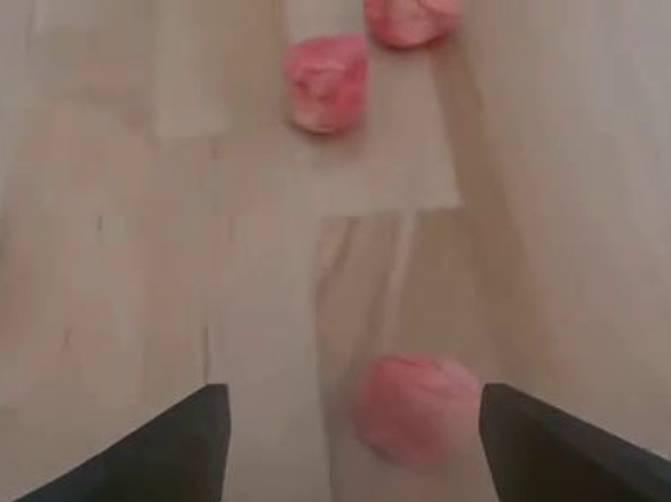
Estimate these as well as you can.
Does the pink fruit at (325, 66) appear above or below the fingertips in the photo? Above.
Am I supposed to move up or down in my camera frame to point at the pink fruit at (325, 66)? Up.
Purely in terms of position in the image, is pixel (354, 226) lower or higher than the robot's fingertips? Higher.
